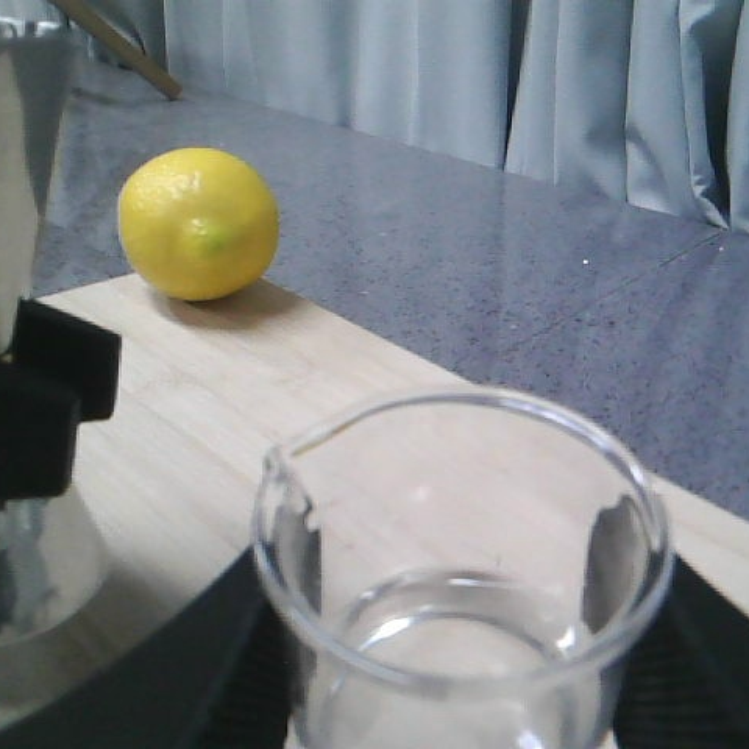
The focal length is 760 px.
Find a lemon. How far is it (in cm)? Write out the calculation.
Position in the image: (198, 217)
Edge pixels: (198, 147), (198, 300)
Size in the image = 300 - 147 = 153 px
Real size ≈ 6.3 cm
Distance = focal length · real size / size in the image = 760 · 6.3 / 153 = 31.3 cm
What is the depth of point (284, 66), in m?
0.78
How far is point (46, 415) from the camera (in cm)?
14.1
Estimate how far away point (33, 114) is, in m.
0.13
